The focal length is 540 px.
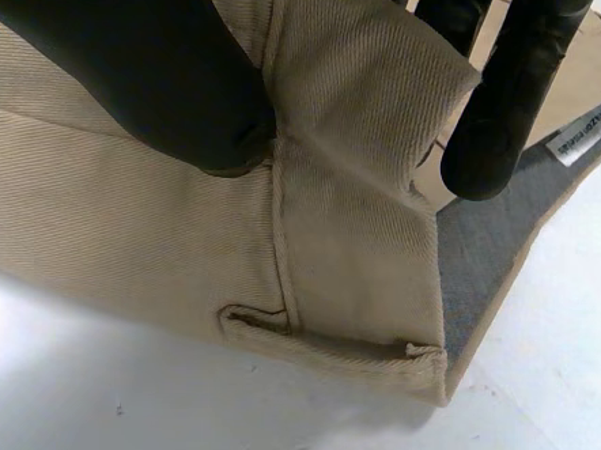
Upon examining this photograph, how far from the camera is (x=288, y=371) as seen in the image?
0.511 ft

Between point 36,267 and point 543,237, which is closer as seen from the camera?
point 36,267

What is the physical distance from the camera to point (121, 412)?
13.3cm

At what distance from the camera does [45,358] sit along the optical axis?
0.440 ft

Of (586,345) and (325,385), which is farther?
(586,345)

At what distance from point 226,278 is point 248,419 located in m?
0.038

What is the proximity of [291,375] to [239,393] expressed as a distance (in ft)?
0.054

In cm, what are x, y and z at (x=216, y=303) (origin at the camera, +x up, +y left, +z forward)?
(-2.0, 2.1, 14.0)

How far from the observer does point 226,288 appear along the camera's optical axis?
13.7cm

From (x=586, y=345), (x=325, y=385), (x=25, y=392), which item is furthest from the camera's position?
(x=586, y=345)

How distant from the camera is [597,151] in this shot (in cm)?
30.9

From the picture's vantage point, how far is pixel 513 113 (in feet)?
0.378

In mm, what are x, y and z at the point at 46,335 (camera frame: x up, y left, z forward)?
(-27, 64, 137)

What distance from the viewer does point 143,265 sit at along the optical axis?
5.40 inches

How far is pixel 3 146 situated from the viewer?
0.435 feet

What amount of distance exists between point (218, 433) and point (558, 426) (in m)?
0.116

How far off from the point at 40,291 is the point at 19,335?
1.1cm

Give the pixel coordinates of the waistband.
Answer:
(344, 230)
